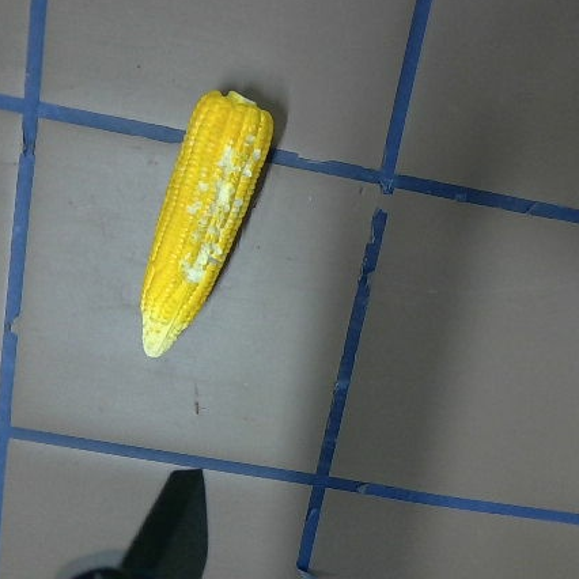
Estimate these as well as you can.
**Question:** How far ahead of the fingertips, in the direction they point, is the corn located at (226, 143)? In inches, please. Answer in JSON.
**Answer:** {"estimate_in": 8.9}

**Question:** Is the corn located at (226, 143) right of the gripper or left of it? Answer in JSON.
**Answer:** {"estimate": "left"}

